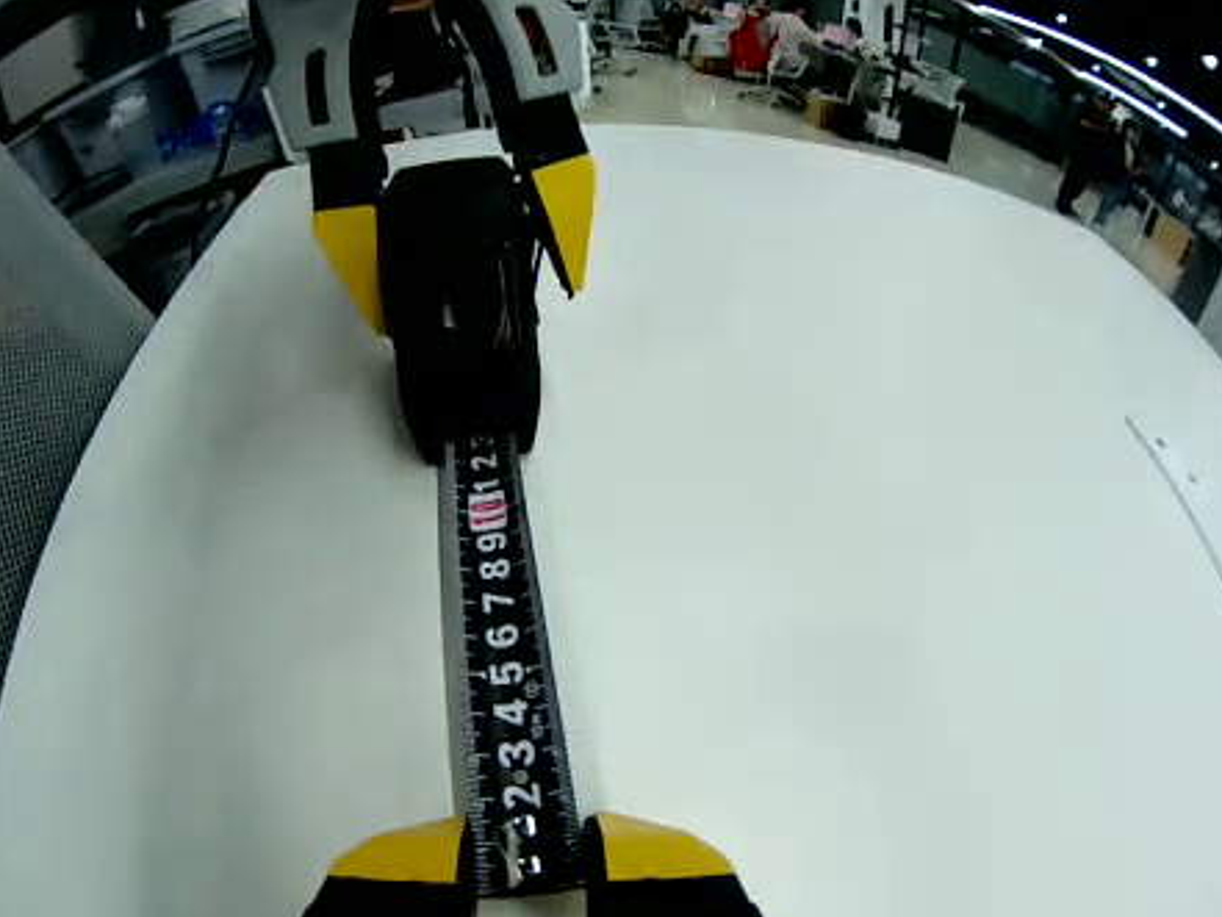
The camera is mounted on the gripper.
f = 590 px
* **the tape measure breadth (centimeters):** 2.4
